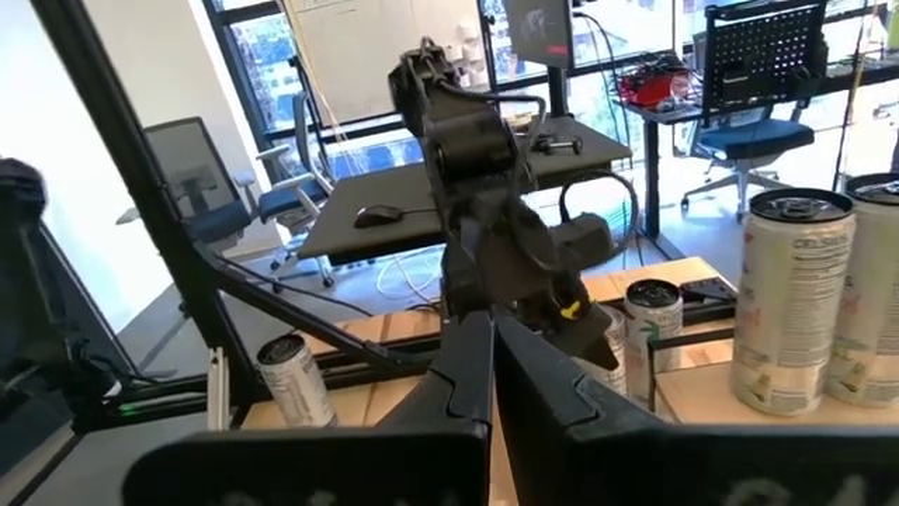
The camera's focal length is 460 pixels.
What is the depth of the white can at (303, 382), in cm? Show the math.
True span ~ 5.6 cm
Opposite edges: (275, 397), (321, 374)
Apparent span = sqrt((321 - 275)**2 + (397 - 374)**2) = 51 px
Distance = focal length * true span / apparent span = 460 * 5.6 / 51 = 50.5 cm
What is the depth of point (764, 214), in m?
0.28
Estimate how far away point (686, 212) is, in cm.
288.2
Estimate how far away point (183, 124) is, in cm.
291.2
